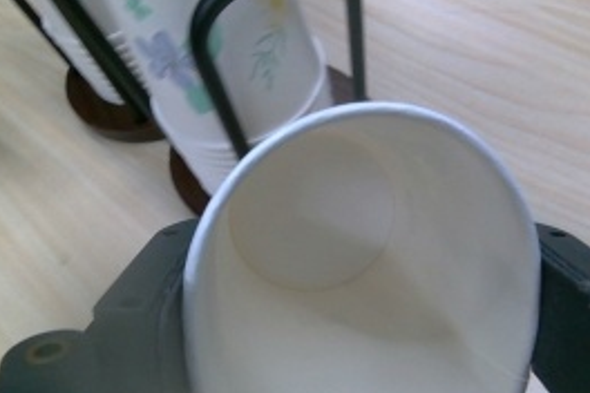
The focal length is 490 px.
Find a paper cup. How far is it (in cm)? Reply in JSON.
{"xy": [363, 271], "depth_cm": 15.3}
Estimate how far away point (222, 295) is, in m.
0.10
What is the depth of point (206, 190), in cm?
23.4
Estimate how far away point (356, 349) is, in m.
0.12
